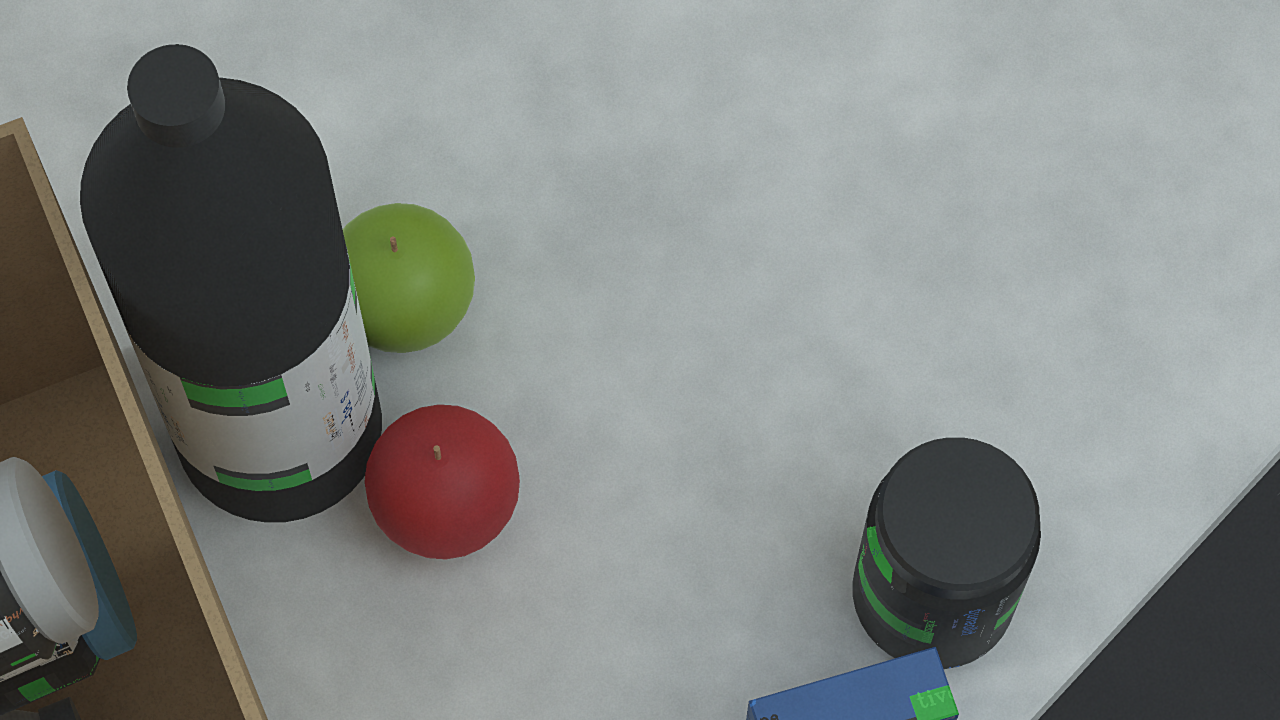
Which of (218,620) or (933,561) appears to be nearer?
(218,620)

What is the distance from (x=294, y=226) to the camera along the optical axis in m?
1.013

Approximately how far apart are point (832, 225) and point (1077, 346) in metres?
0.119

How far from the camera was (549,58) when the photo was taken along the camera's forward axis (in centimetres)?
131.1

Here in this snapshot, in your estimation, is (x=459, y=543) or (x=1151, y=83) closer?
(x=459, y=543)

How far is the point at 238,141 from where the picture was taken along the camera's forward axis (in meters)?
0.983

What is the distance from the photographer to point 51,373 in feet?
4.062

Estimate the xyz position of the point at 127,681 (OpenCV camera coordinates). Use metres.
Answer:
(-0.210, 0.132, 1.199)

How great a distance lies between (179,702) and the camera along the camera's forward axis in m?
1.196

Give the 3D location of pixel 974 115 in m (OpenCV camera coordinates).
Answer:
(0.148, -0.109, 1.301)

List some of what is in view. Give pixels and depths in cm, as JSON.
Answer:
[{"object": "bottle", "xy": [234, 286], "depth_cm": 101.0}]

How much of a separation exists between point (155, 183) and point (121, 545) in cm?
28.0

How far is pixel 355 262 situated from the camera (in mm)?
1214

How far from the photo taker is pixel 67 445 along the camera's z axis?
123.8cm

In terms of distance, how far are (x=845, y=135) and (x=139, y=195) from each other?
1.329ft

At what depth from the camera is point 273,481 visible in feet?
3.877

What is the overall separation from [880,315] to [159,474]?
1.245ft

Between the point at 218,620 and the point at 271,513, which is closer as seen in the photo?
the point at 218,620
